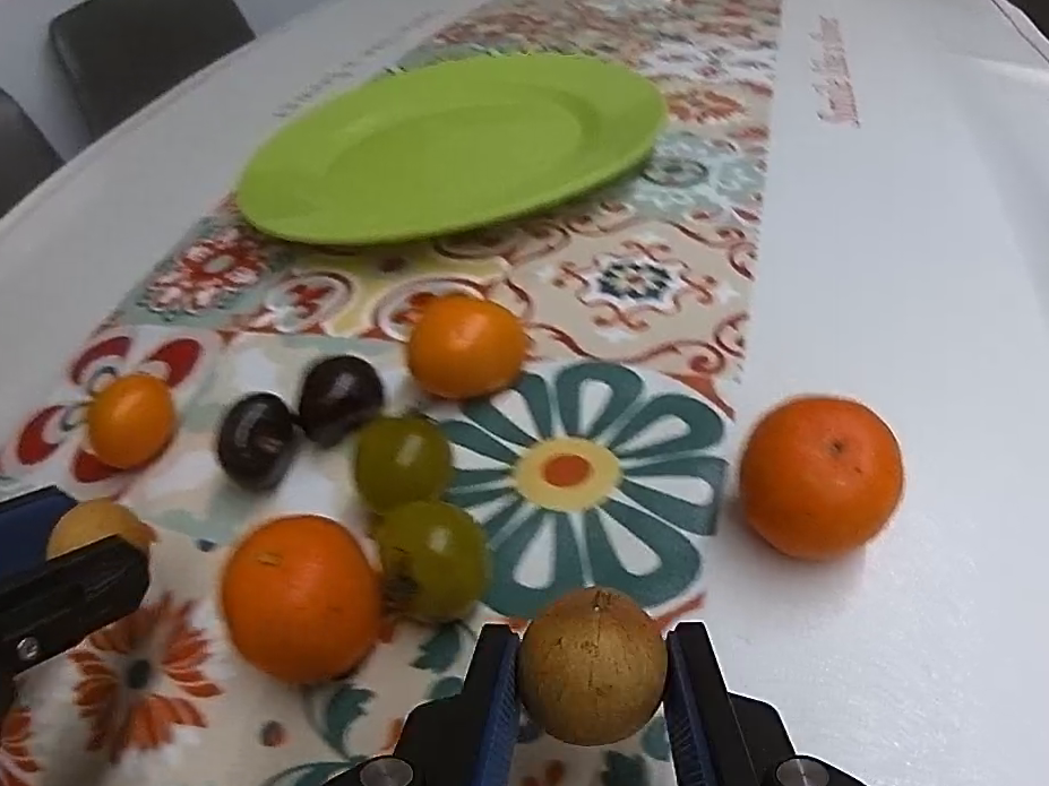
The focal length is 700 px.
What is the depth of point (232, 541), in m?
0.18
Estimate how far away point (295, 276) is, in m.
0.27
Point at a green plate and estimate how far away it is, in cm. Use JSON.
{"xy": [458, 144], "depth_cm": 33.1}
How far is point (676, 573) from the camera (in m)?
0.17
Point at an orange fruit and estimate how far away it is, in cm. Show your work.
Position in the image: (817, 465)
Edge pixels: (822, 396), (822, 559)
Size in the image = 559 - 396 = 163 px
Actual size ≈ 3.8 cm
Depth = focal length × actual size / size in the image = 700 × 3.8 / 163 = 16.3 cm
